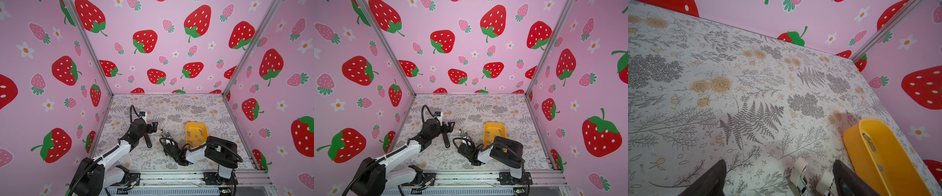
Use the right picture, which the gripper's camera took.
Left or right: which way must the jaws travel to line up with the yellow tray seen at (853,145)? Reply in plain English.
For the yellow tray seen at (853,145), it's right.
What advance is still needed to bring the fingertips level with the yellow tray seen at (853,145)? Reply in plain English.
14.9 cm from the fingertips.
